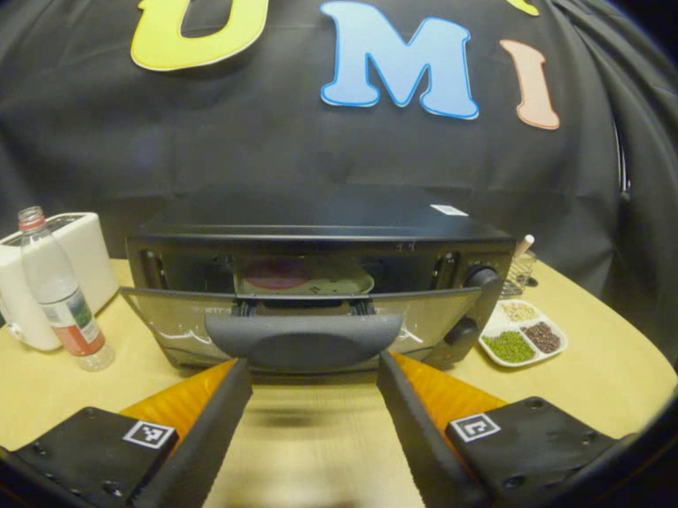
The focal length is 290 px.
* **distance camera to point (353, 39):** 0.434m
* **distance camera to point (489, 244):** 0.217m
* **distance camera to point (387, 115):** 0.514m
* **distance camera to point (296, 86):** 0.464m
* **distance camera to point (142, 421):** 0.063m
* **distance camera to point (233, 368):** 0.130m
